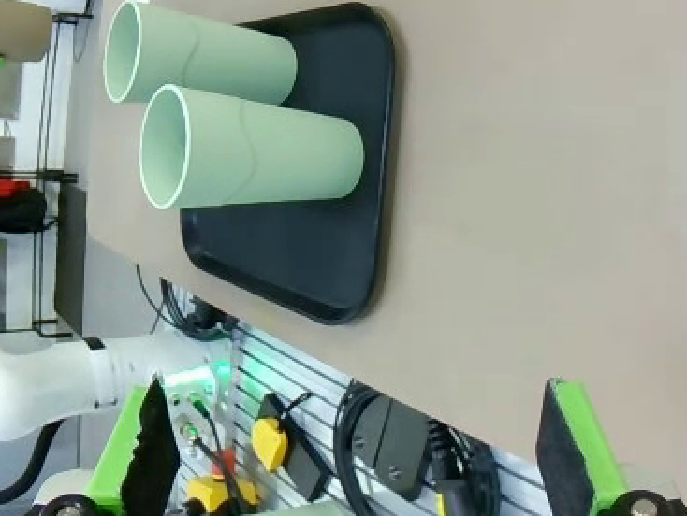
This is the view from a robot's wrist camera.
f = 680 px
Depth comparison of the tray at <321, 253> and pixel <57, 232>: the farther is pixel <57, 232>.
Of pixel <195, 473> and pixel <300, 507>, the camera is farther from pixel <195, 473>.
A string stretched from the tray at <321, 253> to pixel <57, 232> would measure 164 inches.
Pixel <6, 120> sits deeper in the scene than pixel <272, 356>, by 114 inches.
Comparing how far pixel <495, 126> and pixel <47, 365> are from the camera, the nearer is pixel <495, 126>.
